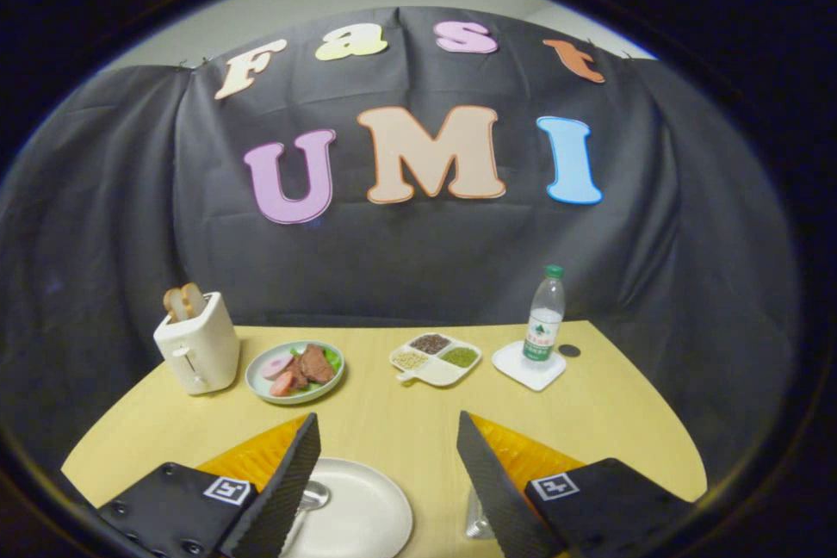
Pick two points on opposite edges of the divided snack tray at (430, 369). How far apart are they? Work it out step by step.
True span ≈ 17.7 cm
Edge pixels: (393, 351), (475, 366)
Span in pixels = √((475 - 393)² + (366 - 351)²) = 83 px
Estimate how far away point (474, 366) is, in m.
0.55
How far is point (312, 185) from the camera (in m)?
0.69
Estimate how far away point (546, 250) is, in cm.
67.4
